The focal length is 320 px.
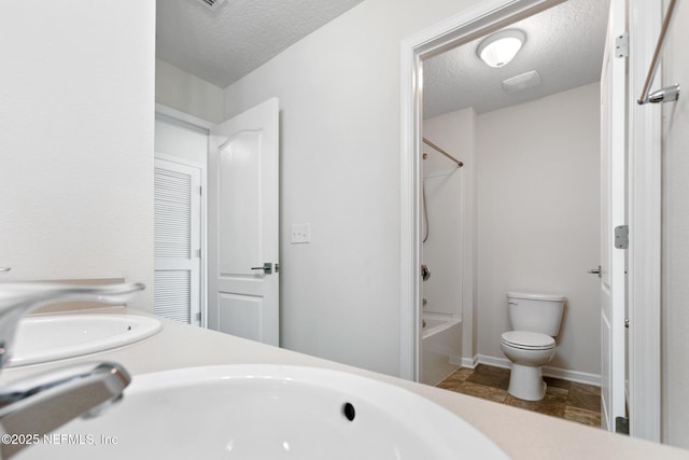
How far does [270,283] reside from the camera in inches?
78.1

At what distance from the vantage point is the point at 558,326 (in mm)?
2402

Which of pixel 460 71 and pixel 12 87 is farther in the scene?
pixel 460 71

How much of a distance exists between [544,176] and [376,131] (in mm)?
1743

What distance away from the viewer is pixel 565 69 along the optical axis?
7.30ft

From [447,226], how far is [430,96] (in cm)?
112

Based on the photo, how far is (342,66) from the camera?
5.93 ft

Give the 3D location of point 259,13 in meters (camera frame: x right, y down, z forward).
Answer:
(-0.47, -1.21, 1.80)

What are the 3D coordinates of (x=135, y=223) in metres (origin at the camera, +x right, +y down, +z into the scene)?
(-0.68, -0.02, 1.05)

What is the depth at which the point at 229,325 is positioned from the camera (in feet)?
7.52

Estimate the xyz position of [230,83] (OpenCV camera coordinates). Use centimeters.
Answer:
(-88, -114, 252)

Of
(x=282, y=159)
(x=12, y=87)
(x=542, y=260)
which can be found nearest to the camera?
(x=12, y=87)

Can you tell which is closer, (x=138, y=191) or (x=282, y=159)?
(x=138, y=191)

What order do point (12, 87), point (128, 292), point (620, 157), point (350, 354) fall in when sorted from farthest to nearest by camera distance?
point (350, 354)
point (620, 157)
point (12, 87)
point (128, 292)

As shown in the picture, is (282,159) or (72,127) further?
(282,159)

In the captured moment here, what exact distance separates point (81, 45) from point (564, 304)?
3094 mm

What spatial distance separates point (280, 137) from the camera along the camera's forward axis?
2.12 metres

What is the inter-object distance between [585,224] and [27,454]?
9.83 ft

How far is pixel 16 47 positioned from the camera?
0.86 m

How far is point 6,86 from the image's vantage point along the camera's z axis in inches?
33.2

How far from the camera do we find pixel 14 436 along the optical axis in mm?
250

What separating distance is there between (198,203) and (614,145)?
10.4ft

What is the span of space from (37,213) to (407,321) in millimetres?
1354
